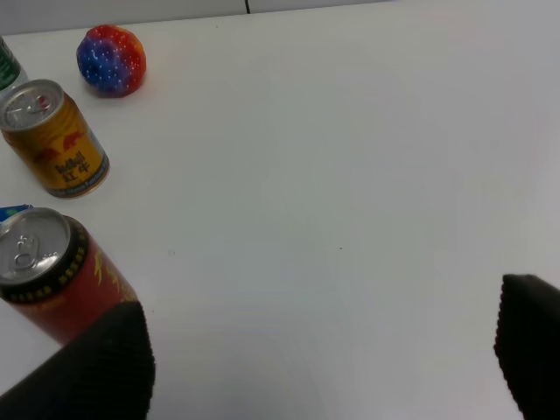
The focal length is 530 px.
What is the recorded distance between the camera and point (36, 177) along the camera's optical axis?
46.6 cm

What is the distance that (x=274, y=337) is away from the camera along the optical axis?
377 mm

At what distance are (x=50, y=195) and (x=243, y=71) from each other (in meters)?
0.23

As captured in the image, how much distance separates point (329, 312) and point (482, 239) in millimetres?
131

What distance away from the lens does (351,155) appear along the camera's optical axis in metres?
0.47

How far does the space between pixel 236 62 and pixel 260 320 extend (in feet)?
0.99

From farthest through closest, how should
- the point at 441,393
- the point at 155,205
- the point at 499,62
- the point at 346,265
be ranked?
the point at 499,62, the point at 155,205, the point at 346,265, the point at 441,393

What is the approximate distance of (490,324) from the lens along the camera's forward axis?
14.30 inches

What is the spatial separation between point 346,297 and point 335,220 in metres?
0.07

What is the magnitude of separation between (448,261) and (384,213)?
6.4 centimetres

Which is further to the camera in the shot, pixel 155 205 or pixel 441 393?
pixel 155 205

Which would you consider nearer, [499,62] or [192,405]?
[192,405]

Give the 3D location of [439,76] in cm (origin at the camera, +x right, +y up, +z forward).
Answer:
(15.6, 13.3, 51.5)

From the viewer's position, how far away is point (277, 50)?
1.876 feet

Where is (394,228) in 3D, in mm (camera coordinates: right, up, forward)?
(92, -12, 418)

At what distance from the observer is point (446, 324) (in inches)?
14.46

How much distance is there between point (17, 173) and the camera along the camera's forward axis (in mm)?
507

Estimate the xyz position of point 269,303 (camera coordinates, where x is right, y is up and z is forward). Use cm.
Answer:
(-0.6, -6.7, 39.3)

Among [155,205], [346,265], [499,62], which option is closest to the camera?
[346,265]

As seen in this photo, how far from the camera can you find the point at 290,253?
1.367ft

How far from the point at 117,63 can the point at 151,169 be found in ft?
0.38

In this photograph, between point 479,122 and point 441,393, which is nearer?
point 441,393

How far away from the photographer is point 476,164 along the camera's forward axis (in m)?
0.45
